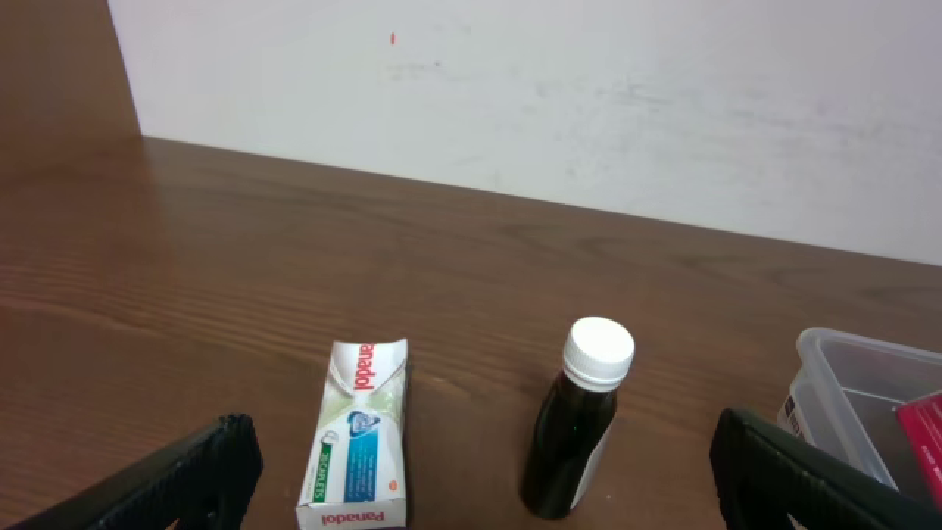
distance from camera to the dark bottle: 22.0 cm.
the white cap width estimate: 2.8 cm.
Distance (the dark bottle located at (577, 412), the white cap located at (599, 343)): 3.5 cm.
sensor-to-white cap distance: 21.3 cm.
